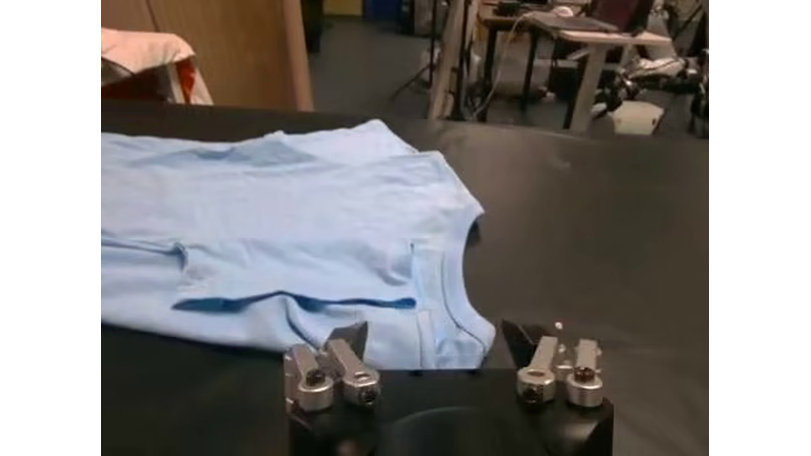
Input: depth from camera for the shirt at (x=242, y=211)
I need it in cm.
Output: 38.7 centimeters
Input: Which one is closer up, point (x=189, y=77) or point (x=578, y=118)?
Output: point (x=189, y=77)
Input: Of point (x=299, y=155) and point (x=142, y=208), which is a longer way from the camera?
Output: point (x=299, y=155)
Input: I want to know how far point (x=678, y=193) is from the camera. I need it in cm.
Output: 43.8 centimeters
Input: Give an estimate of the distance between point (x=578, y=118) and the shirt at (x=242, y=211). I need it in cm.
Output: 156.7 centimeters
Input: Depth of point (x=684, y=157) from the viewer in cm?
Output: 51.6 centimeters
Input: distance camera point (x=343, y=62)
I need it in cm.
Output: 444.9 centimeters
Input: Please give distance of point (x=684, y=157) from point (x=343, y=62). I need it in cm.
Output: 440.5 centimeters
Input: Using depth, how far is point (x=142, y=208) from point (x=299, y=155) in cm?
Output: 16.5 centimeters
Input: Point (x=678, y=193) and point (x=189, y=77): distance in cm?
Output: 128.9 centimeters
